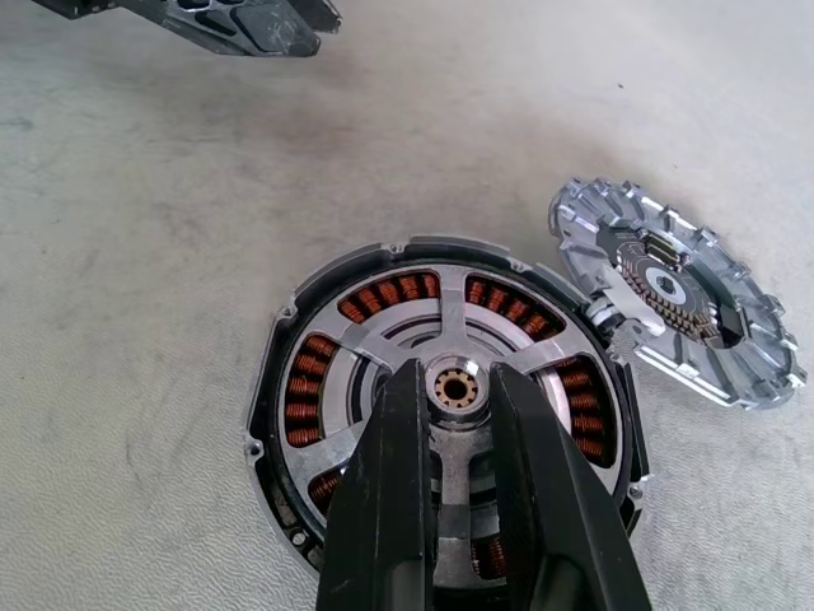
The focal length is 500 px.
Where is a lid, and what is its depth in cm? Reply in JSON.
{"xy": [659, 273], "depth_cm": 15.5}
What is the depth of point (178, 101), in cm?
18.7
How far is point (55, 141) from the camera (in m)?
0.166
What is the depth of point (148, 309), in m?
0.135
